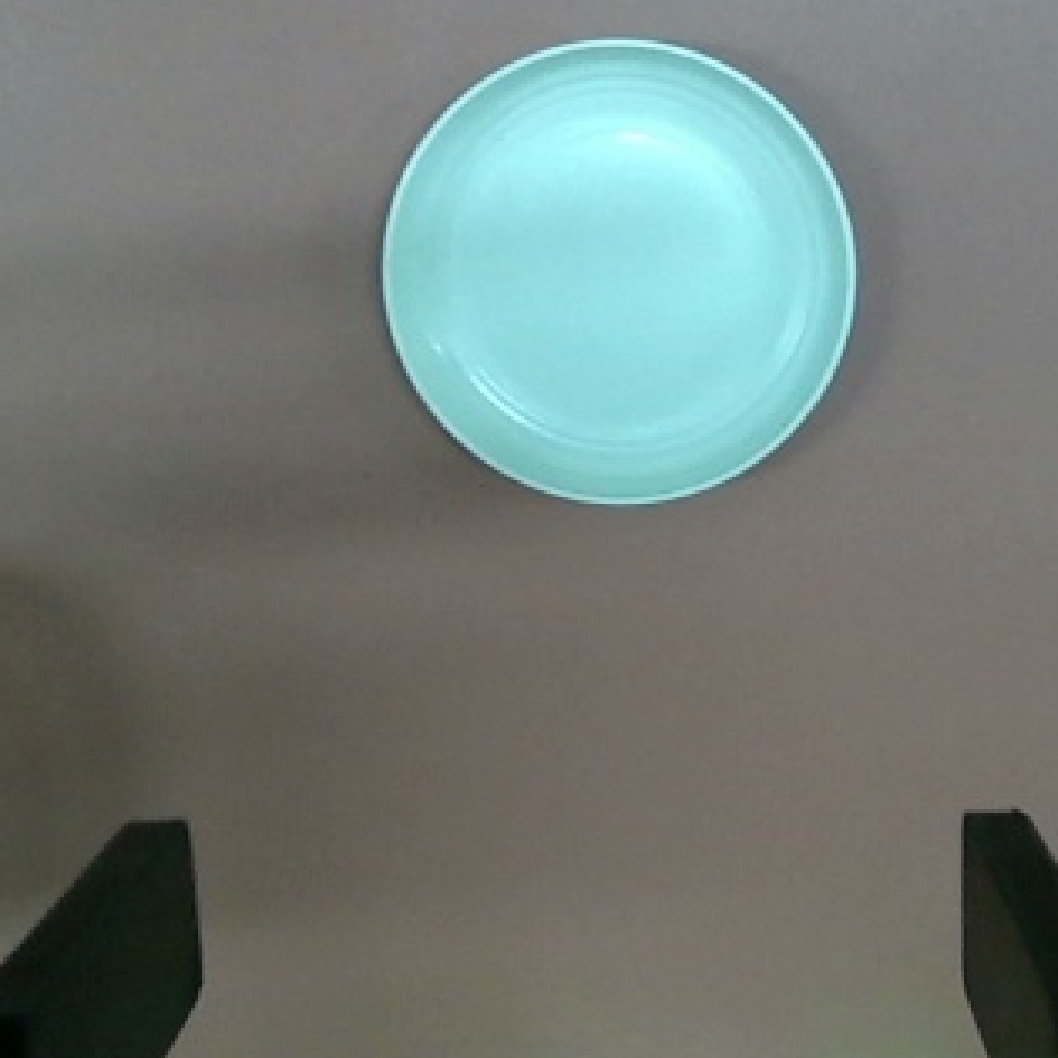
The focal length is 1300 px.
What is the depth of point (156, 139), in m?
0.556
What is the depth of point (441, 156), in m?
0.540
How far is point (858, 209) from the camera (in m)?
0.560
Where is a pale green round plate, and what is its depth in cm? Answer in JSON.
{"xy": [616, 246], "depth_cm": 55.7}
